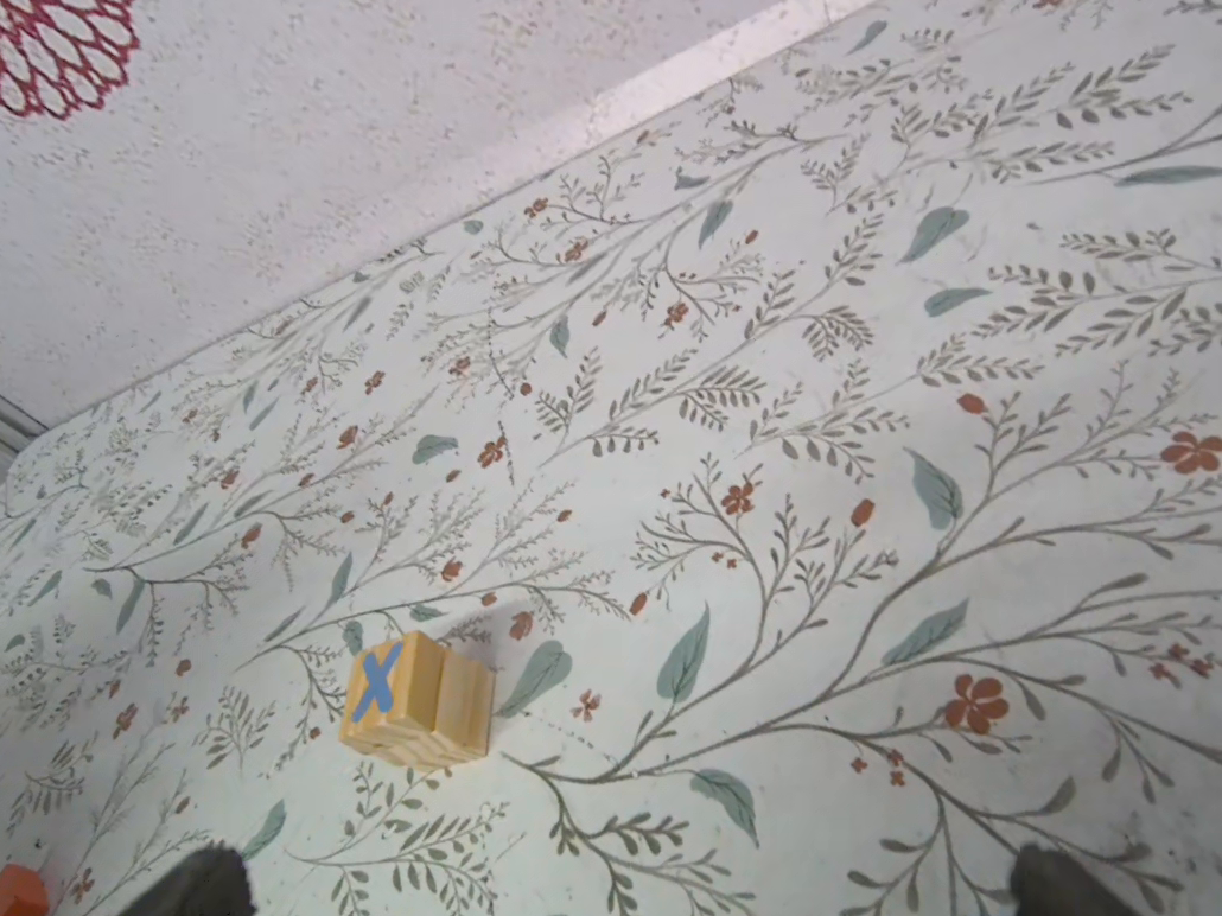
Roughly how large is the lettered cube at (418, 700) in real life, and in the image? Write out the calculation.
True span: about 5.1 cm
Endpoints: (347, 688), (492, 714)
Span in pixels = sqrt((492 - 347)^2 + (714 - 688)^2) = 147 px
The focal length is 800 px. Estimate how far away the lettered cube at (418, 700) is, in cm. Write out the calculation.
Distance = focal length * true span / span in pixels = 800 * 5.1 / 147 = 27.8 cm
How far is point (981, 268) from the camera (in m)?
0.298
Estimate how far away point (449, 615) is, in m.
0.334
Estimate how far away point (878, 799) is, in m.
0.211
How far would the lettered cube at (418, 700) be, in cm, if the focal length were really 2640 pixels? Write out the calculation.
Distance = focal length * true span / span in pixels = 2640 * 5.1 / 147 = 91.6 cm
